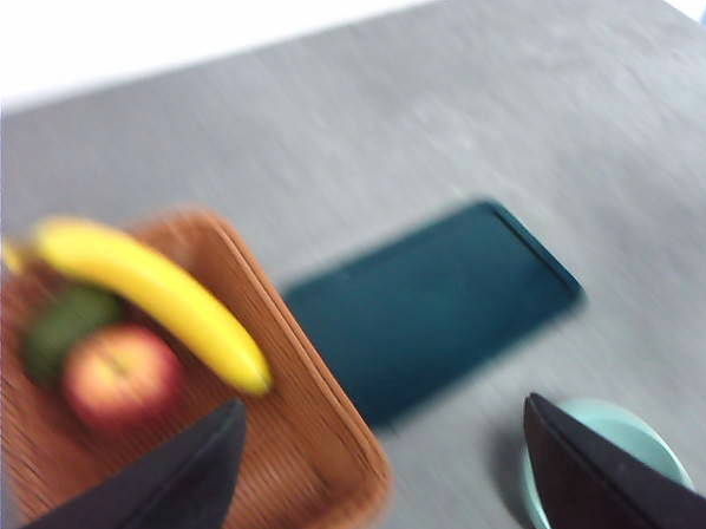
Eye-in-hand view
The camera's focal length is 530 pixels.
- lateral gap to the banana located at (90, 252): left by 0.208 metres
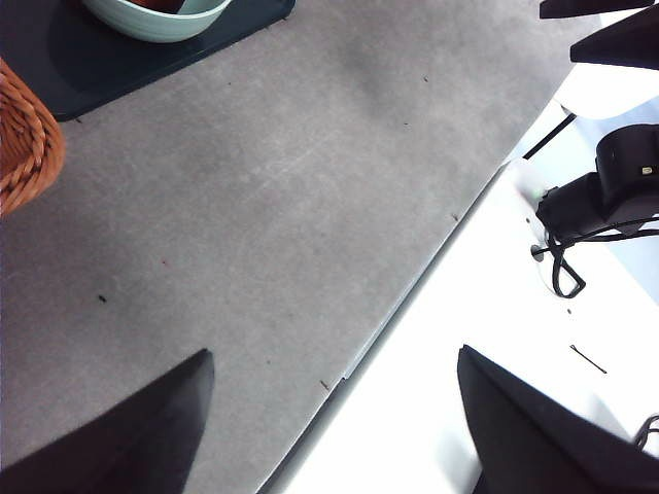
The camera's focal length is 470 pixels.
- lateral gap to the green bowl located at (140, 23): left by 0.129 metres
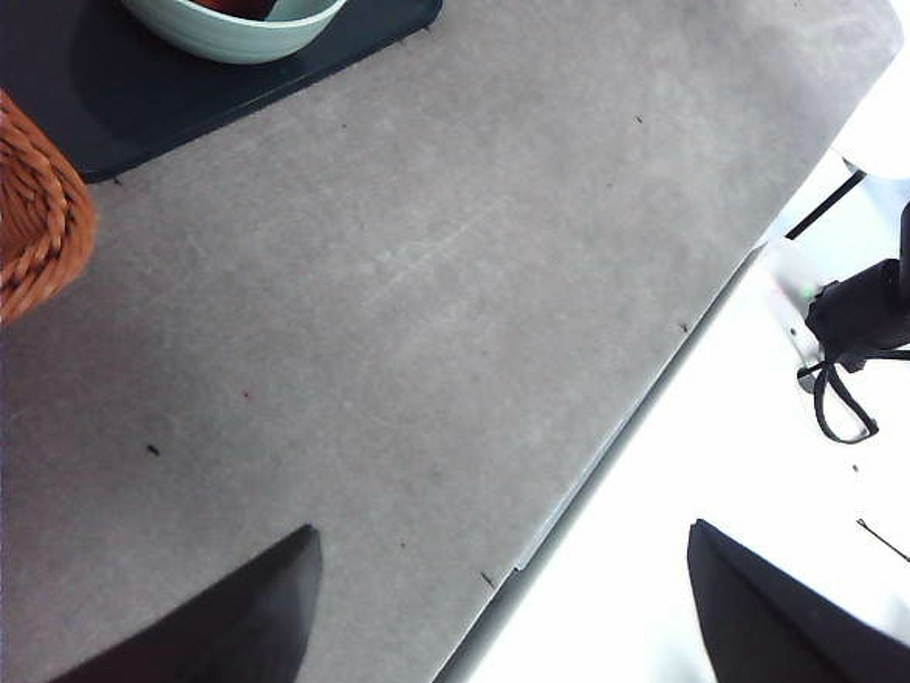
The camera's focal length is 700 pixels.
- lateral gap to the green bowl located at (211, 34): left by 0.129 metres
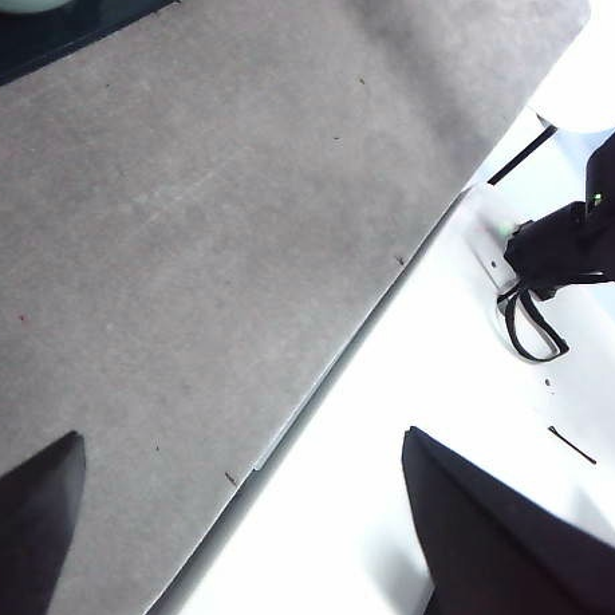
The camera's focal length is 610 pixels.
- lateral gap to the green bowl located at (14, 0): left by 0.130 metres
